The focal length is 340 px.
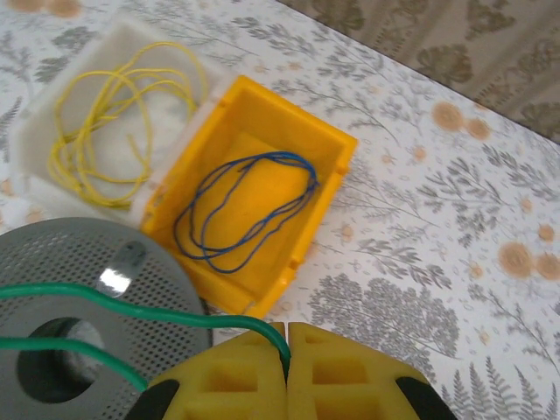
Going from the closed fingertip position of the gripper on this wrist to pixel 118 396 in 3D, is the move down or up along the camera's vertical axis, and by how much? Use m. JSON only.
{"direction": "down", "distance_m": 0.092}

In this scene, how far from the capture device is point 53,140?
292 mm

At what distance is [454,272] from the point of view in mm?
359

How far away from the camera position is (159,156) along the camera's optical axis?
1.132ft

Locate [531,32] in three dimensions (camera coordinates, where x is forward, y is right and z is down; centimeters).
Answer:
(32.9, 24.2, -17.2)

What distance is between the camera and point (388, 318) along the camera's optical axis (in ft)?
1.10

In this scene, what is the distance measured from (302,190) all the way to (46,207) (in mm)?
230

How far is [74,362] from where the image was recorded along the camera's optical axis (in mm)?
283

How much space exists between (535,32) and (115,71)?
0.40 m

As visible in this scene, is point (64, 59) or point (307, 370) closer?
point (307, 370)

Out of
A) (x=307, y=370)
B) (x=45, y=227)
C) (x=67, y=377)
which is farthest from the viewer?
(x=67, y=377)

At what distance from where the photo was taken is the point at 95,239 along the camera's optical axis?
9.98 inches

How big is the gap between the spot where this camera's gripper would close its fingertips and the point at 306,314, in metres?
0.24

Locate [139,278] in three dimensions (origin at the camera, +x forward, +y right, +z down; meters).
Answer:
(0.251, -0.106, 0.051)

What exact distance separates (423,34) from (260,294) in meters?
0.33

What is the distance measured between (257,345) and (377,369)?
0.088 feet

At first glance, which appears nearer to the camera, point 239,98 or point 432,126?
point 239,98

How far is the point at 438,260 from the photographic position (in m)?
0.36

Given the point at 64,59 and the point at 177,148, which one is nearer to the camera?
the point at 177,148

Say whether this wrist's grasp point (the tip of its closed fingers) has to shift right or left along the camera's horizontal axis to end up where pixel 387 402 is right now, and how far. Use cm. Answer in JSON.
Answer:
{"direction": "right", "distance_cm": 1.6}

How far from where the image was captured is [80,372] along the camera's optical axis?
28.1 centimetres

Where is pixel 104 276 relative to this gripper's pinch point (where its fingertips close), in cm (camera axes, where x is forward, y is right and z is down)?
(15.5, -13.1, 1.3)

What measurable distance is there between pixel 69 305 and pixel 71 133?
15.5cm

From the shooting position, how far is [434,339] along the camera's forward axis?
33.7 cm

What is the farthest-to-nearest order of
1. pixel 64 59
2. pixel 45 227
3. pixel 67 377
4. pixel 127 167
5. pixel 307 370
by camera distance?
1. pixel 64 59
2. pixel 127 167
3. pixel 67 377
4. pixel 45 227
5. pixel 307 370

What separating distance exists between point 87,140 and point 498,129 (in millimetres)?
460

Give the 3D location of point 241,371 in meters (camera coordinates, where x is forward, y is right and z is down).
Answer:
(0.072, -0.009, 0.034)
